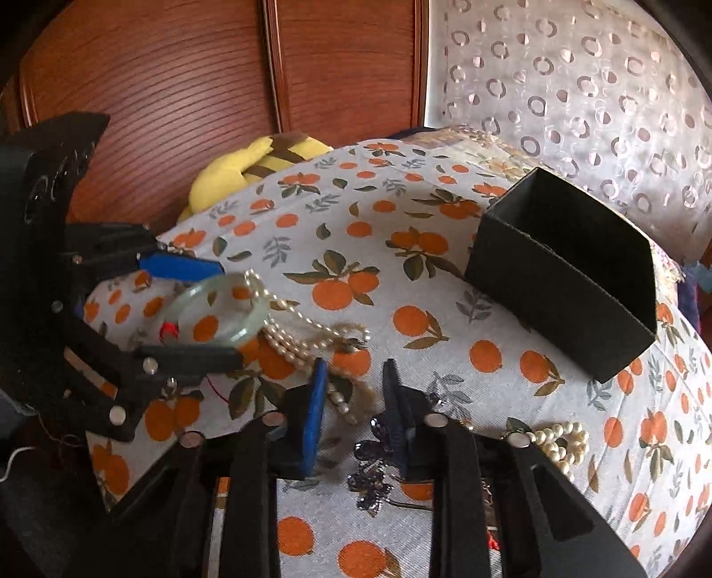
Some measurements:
Is the spot at [269, 395] at a shallower depth than the spot at [154, 196]? True or false?
Answer: true
In terms of distance to the camera, which is greater: the spot at [221, 210] or the spot at [382, 399]? Use a full sentence.
Answer: Of the two, the spot at [221, 210] and the spot at [382, 399], the farther is the spot at [221, 210].
How far is the spot at [269, 254] from where the picture was taken? Use a full sentence.
Answer: In camera coordinates, the spot at [269, 254] has a depth of 8.0 in.
How far is the spot at [264, 495] from me, looking through this camera? Use a full sentence.
Answer: Seen from the camera, the spot at [264, 495] lies at a depth of 1.9 in.
What's the distance to the spot at [402, 126] from the camera position? Use a full sentence.
Answer: The spot at [402, 126] is at a depth of 41.6 in.
